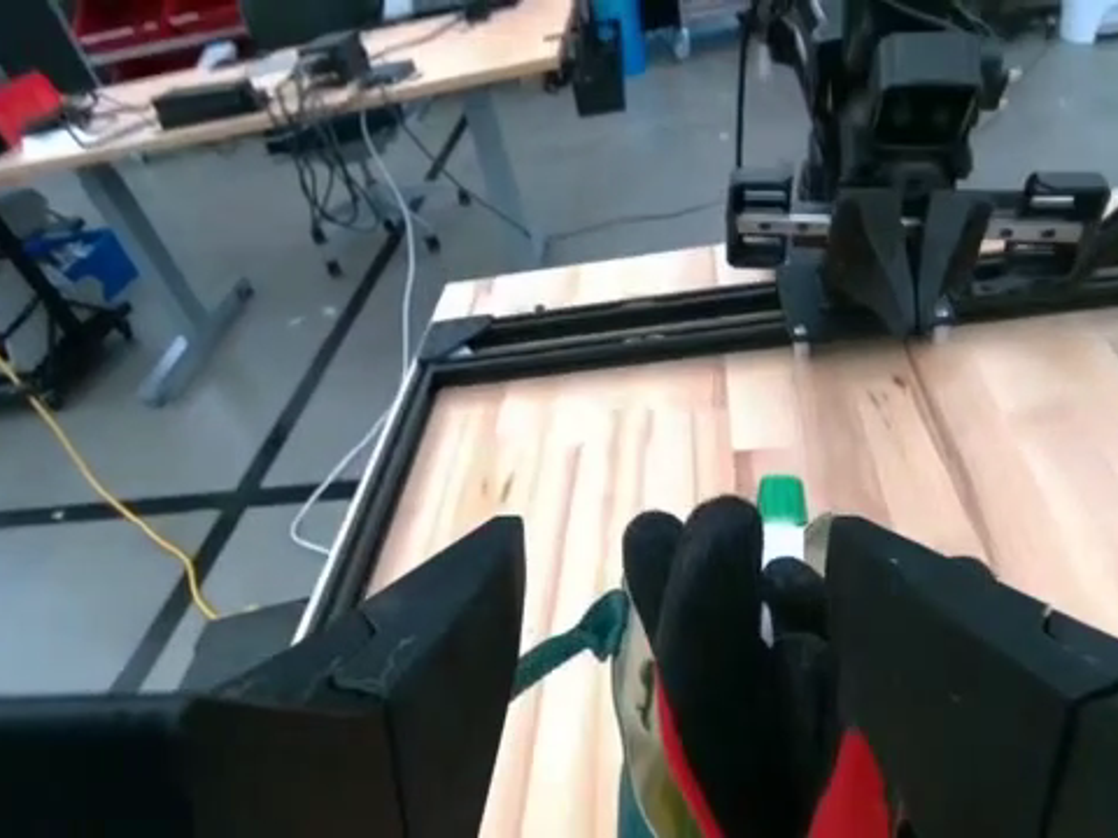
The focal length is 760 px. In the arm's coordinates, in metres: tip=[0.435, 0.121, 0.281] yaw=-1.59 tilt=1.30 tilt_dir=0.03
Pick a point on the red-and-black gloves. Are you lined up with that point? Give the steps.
Red-and-black gloves: at (737, 664)
Where the gripper would land if it went straight down: (741, 808)
Gap right in the picture ≈ 0.005 m
Gap up in the picture ≈ 0.018 m
Picture right, in the arm's axes = (cos(yaw), sin(yaw)) = (cos(-1.59), sin(-1.59)) = (-0.019, -1.000)
Picture up, in the arm's axes = (-sin(yaw), cos(yaw)) = (1.000, -0.019)
Move = gap right · picture right + gap up · picture up = 0.005 · (-0.019, -1.000) + 0.018 · (1.000, -0.019) = (0.018, -0.005) m
Target = tip + move = (0.435, 0.121) + (0.018, -0.005) = (0.453, 0.116) m
Distance to move = √(0.018² + (-0.005)²) = 0.019 m
Lined up (within 0.02 m)? 0.019 < 0.02, so yes
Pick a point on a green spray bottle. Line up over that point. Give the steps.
Green spray bottle: at (781, 506)
Where the gripper would land if it went straight down: (741, 808)
Gap right in the picture ≈ 0.023 m
Gap up in the picture ≈ 0.082 m
Picture right, in the arm's axes = (cos(yaw), sin(yaw)) = (cos(-1.59), sin(-1.59)) = (-0.019, -1.000)
Picture up, in the arm's axes = (-sin(yaw), cos(yaw)) = (1.000, -0.019)
Move = gap right · picture right + gap up · picture up = 0.023 · (-0.019, -1.000) + 0.082 · (1.000, -0.019) = (0.082, -0.025) m
Target = tip + move = (0.435, 0.121) + (0.082, -0.025) = (0.517, 0.096) m
Distance to move = √(0.082² + (-0.025)²) = 0.086 m
Lined up before moving (within 0.02 m)? 0.086 ≥ 0.02, so no
